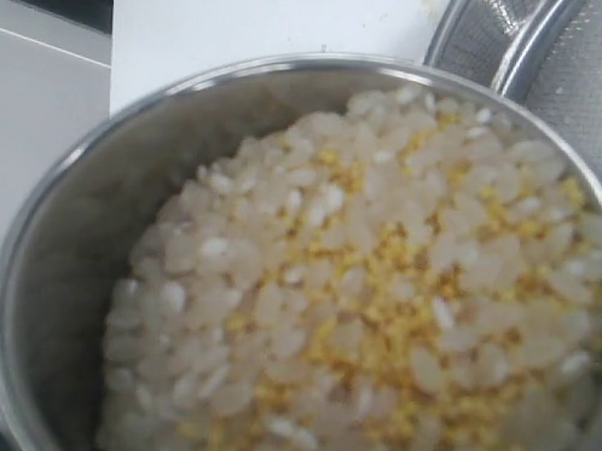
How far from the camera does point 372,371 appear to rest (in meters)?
0.076

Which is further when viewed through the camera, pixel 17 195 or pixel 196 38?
pixel 17 195

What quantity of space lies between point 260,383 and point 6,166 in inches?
32.85

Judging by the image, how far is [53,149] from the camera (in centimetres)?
86.4

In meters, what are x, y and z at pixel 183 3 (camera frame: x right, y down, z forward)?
(-0.094, -0.178, 0.479)

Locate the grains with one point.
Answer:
(353,321)

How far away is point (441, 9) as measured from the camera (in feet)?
0.896

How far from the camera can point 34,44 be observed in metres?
0.846

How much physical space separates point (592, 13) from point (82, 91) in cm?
82.7

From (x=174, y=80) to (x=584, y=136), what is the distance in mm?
342

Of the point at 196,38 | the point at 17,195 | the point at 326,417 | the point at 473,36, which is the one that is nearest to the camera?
the point at 326,417

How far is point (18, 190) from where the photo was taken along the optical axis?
2.691 ft

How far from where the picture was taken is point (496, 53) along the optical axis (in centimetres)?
21.9

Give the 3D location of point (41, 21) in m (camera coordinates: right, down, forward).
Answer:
(-0.364, -0.288, 0.852)

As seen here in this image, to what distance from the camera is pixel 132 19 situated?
54.9 centimetres

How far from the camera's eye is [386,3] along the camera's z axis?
0.994 ft

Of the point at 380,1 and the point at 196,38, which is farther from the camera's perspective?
the point at 196,38

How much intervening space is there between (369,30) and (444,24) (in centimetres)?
11.1
